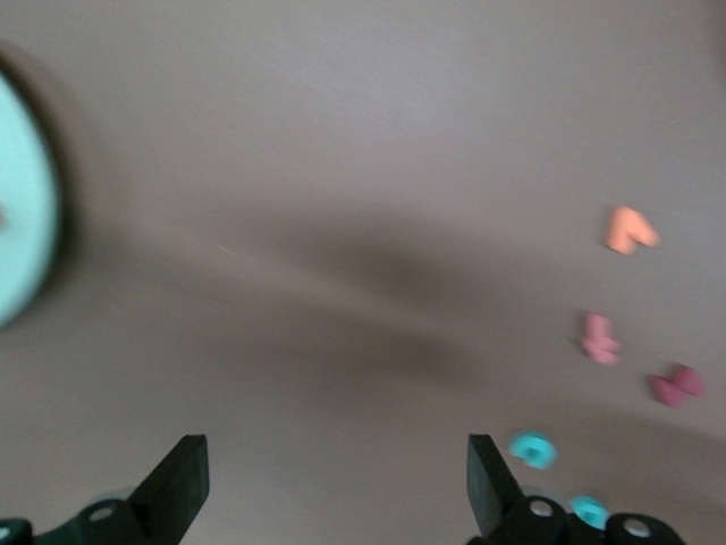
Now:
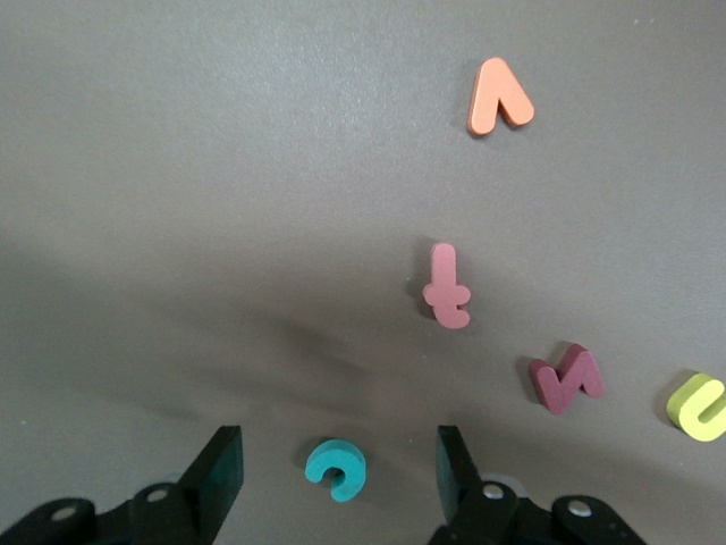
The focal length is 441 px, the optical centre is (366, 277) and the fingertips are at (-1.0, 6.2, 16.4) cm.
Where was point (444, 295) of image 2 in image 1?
[597, 345]
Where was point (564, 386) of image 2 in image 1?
[679, 392]
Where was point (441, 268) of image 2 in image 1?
[595, 329]
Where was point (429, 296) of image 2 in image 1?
[586, 345]
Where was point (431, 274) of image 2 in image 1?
[587, 332]
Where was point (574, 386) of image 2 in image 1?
[686, 391]
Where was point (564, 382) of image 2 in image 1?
[679, 389]
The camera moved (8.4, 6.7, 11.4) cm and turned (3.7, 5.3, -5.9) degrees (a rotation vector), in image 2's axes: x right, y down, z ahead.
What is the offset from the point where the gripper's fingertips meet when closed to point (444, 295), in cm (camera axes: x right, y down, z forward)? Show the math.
In image 1: (597, 345)
Lens distortion: small
Corrected for the turn = (597, 345) rotated by (-3.7, -5.3, 5.9) degrees = (541, 392)
Shift in x = 541 - 444 = 97 px
Pixels from centre = 541 - 366 = 175 px
Depth = (focal length × move right - pixels from centre × move ahead) / shift = (441 × 8.4 - 175 × 11.4) / 97 = (3704.4 - 1995) / 97 = 1709.4 / 97 = 17.6 cm
Right of the camera = (x - centre x) × depth / focal length = (444 - 366) × 17.6 / 441 = 3.1 cm
Down from the camera = (y - centre y) × depth / focal length = (295 - 277) × 17.6 / 441 = 0.7 cm
From the fingertips = (right, down, depth) - fingertips = (3.1, 0.7, 17.6) - (-1.0, 6.2, 16.4) = (4.1, -5.5, 1.2) cm
Would closing now pinch that exact spot? no
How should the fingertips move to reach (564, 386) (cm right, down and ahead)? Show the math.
In image 1: (679, 392)
Lens distortion: small
Corrected for the turn = (679, 392) rotated by (-3.7, -5.3, 5.9) degrees = (613, 444)
Shift in y = 444 - 386 = 58 px
Pixels from centre = 444 - 277 = 167 px
Depth = (focal length × move down - pixels from centre × move ahead) / shift = (441 × 6.7 - 167 × 11.4) / 58 = (2954.7 - 1903.8) / 58 = 1050.9 / 58 = 18.1 cm
Right of the camera = (x - centre x) × depth / focal length = (564 - 366) × 18.1 / 441 = 8.1 cm
Down from the camera = (y - centre y) × depth / focal length = (386 - 277) × 18.1 / 441 = 4.5 cm
From the fingertips = (right, down, depth) - fingertips = (8.1, 4.5, 18.1) - (-1.0, 6.2, 16.4) = (9.1, -1.7, 1.7) cm
Would closing now pinch that exact spot? no
